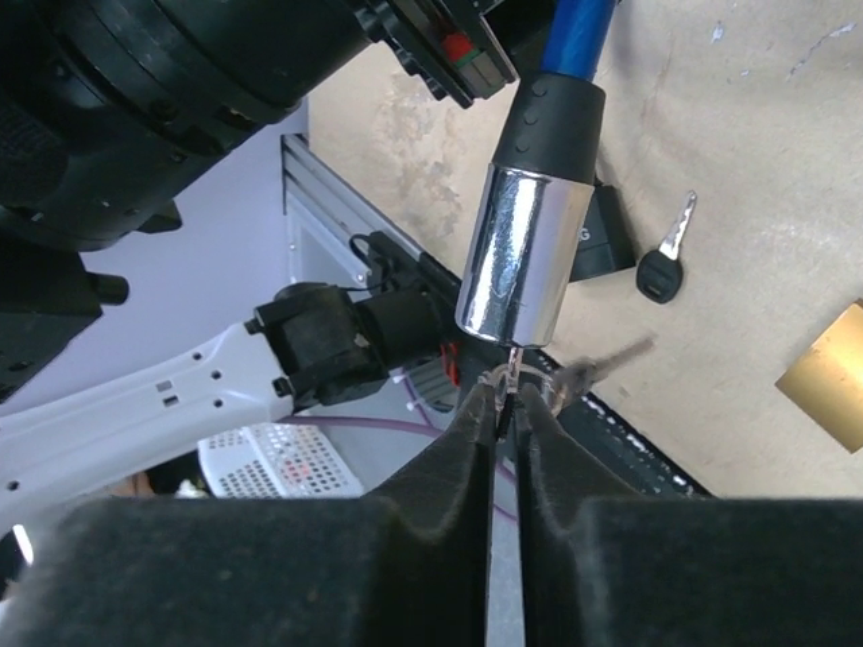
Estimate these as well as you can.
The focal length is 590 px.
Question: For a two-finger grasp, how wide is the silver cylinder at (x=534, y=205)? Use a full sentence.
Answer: The real-world width of the silver cylinder at (x=534, y=205) is close to 2.4 cm.

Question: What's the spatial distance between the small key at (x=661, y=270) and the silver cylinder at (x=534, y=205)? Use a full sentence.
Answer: The direct distance between the small key at (x=661, y=270) and the silver cylinder at (x=534, y=205) works out to 20.2 cm.

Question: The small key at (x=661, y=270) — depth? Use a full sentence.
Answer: The small key at (x=661, y=270) appears at a camera distance of 31.9 cm.

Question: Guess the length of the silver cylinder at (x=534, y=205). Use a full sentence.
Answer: Physically, the silver cylinder at (x=534, y=205) is about 4.0 cm in length.

